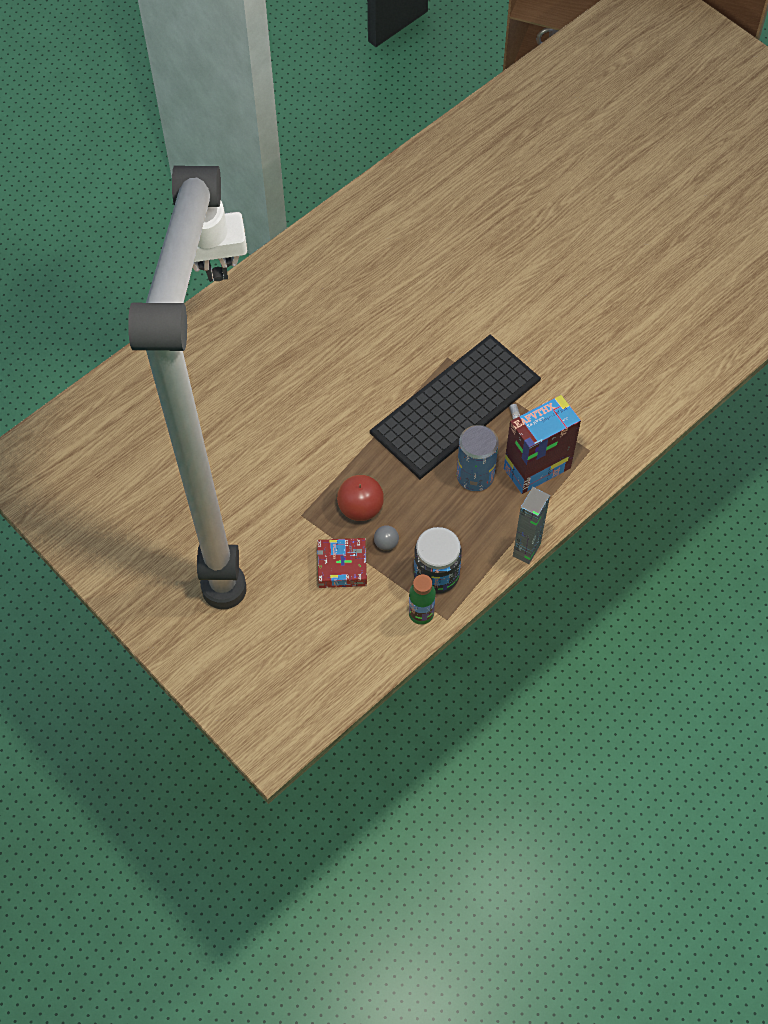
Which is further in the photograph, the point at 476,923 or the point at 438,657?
the point at 438,657

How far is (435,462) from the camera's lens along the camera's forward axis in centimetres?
266.7

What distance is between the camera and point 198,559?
2.45 meters

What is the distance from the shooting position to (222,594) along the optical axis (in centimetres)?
252.8

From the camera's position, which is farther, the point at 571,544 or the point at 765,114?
the point at 571,544

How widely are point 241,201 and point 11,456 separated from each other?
50.38 inches

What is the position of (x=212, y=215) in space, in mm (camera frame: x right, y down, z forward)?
(-248, -428, 2202)

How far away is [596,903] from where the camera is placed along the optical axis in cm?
314.9

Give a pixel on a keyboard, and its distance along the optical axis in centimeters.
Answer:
(454, 405), 271.8 centimeters

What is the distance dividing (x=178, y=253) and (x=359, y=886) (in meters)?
1.66

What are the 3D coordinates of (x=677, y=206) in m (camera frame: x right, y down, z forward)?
(0.567, -0.590, 2.949)

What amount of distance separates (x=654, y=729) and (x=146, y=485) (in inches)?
51.55

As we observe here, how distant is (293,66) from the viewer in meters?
4.23

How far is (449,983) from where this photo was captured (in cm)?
307.5

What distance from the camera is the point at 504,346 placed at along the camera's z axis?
2.78 meters

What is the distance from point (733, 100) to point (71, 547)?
1.59m

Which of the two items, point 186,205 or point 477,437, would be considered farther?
point 477,437

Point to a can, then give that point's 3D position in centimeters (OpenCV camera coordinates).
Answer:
(477, 457), at (15.6, -9.1, 255.0)

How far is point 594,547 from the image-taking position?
353.2 centimetres
